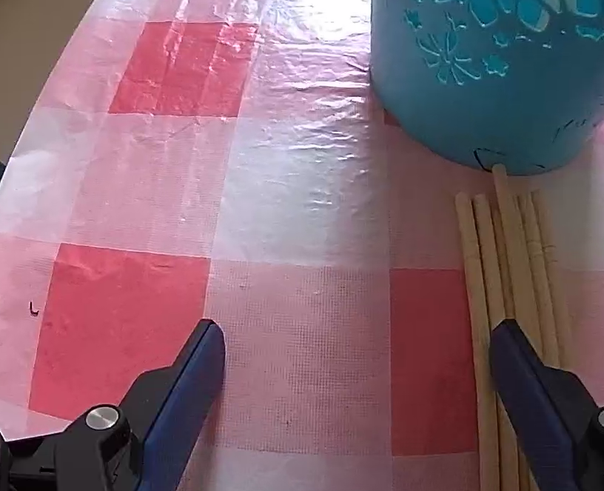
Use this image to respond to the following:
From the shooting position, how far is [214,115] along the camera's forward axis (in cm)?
16.6

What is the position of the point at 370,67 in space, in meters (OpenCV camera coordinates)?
(0.027, -0.072, 0.173)

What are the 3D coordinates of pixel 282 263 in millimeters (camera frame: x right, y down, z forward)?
(-6, 5, 141)

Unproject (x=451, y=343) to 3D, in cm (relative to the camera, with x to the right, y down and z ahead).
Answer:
(4.4, 3.0, 12.9)

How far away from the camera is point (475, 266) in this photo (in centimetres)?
13.8

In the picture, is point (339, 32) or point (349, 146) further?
point (339, 32)

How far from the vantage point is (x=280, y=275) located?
0.139 metres

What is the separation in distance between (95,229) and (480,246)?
13.0cm

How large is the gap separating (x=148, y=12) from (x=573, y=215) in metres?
0.208

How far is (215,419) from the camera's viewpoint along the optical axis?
12.1 centimetres

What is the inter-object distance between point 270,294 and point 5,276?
0.095 m

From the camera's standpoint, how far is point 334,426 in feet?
0.392

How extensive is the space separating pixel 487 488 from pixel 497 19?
0.127 m

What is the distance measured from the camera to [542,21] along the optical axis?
8.9cm

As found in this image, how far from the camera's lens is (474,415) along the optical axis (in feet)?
0.390

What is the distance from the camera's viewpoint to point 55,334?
0.130 meters

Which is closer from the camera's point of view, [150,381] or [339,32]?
[150,381]

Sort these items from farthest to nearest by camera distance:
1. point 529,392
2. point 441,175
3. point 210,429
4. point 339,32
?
1. point 339,32
2. point 441,175
3. point 210,429
4. point 529,392

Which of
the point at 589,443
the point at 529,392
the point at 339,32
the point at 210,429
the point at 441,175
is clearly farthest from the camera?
the point at 339,32

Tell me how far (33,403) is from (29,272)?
0.147 ft

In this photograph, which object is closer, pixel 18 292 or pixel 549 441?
pixel 549 441

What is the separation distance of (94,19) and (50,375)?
0.164 meters

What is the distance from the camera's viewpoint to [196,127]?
0.164 m
